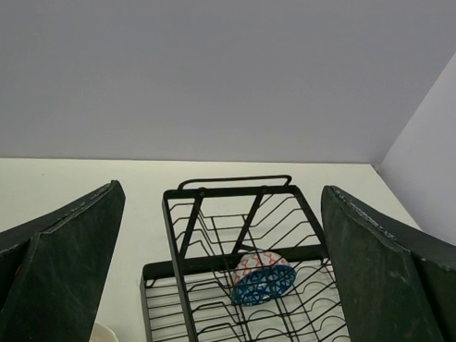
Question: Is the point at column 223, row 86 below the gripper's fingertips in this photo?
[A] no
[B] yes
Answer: A

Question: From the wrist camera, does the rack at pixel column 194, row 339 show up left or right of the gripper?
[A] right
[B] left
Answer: B

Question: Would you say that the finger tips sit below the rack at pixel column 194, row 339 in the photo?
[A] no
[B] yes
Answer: A

